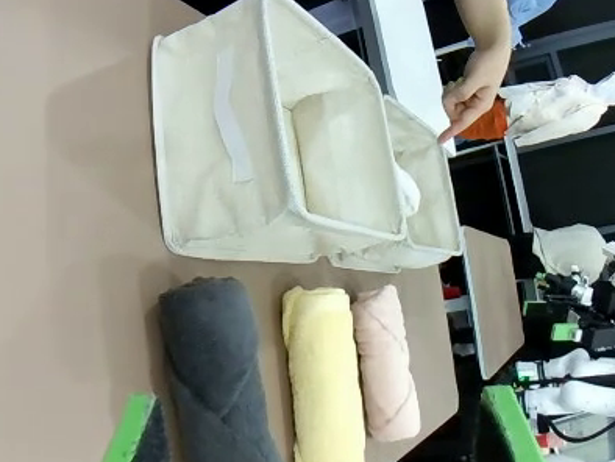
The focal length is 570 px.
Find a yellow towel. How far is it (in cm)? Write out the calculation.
Location: (317, 320)
Edge pixels: (292, 387), (358, 381)
Size in pixels = √((358 - 292)² + (387 - 381)²) = 66 px
Real size ≈ 7.2 cm
Depth = focal length × real size / size in pixels = 570 × 7.2 / 66 = 62.2 cm
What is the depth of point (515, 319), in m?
2.75
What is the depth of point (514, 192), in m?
4.38
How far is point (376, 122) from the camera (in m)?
0.69
